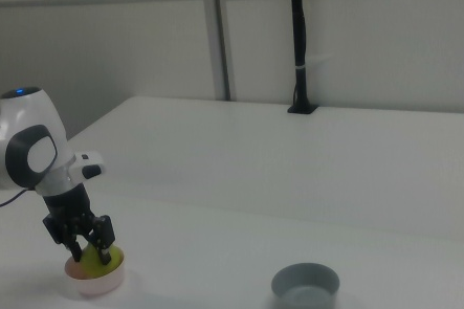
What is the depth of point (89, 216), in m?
1.162
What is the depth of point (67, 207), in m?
1.126
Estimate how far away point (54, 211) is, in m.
1.131
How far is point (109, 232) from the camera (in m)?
1.170
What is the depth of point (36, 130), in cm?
100.8
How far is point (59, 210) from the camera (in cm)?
112.7
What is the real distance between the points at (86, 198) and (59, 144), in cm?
12.2
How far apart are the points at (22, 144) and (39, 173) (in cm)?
5.3
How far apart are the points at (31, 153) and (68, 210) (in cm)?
16.6
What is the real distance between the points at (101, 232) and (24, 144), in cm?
23.8
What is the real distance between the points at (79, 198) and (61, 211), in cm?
3.8
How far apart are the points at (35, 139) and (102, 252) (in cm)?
28.4
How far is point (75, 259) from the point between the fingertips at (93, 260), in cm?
3.6
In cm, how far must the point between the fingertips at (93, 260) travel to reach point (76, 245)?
4.4
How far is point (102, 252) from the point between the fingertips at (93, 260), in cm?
4.6
